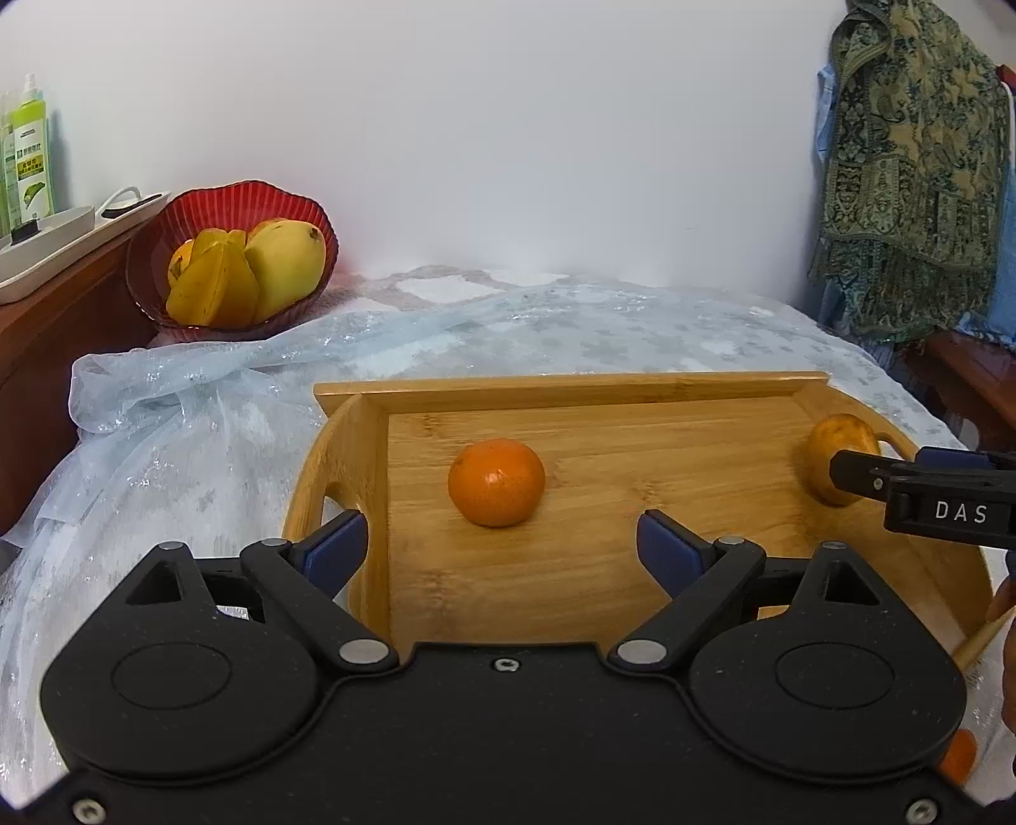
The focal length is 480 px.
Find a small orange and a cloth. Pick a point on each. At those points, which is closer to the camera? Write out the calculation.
Small orange: at (495, 480), depth ≈ 19.1 cm
Cloth: at (873, 244), depth ≈ 48.3 cm
Comparison: 19.1 < 48.3
Answer: small orange
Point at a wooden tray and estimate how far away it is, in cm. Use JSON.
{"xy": [707, 448], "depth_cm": 26.5}
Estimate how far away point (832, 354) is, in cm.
44.7
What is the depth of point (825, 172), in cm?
53.1
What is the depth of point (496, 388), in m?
0.272
